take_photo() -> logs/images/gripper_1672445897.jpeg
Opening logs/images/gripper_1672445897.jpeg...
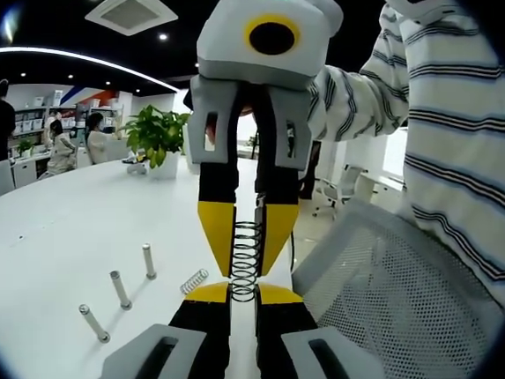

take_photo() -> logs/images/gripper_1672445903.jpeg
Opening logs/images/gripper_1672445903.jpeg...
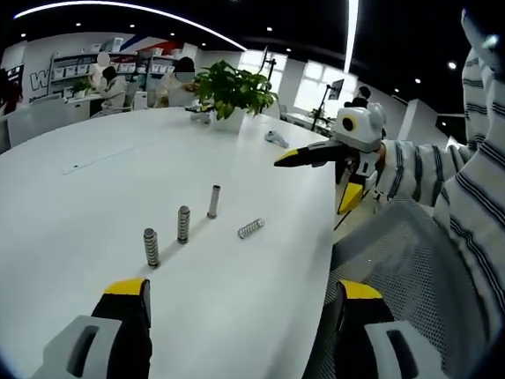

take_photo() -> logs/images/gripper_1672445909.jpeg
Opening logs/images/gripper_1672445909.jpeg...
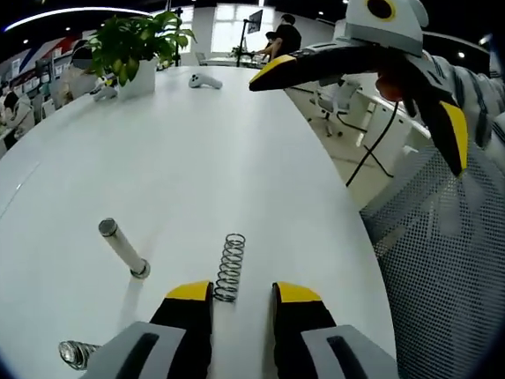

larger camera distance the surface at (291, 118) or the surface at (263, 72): The surface at (291, 118).
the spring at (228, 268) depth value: 130 millimeters.
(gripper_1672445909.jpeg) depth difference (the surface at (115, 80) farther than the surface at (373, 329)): 534 millimeters.
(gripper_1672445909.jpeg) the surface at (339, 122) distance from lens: 3134 millimeters.
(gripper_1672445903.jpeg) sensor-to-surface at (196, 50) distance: 5161 millimeters.
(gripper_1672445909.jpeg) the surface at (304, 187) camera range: 217 millimeters.
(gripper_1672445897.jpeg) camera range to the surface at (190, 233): 380 millimeters.
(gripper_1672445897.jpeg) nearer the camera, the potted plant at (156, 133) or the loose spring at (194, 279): The loose spring.
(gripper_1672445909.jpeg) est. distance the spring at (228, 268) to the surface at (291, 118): 371 millimeters.
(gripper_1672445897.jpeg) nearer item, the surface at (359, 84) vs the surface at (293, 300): The surface at (293, 300).
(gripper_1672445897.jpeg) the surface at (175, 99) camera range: 5499 millimeters.
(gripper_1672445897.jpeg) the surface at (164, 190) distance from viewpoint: 621 millimeters.
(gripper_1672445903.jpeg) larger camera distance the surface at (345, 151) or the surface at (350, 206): The surface at (345, 151).
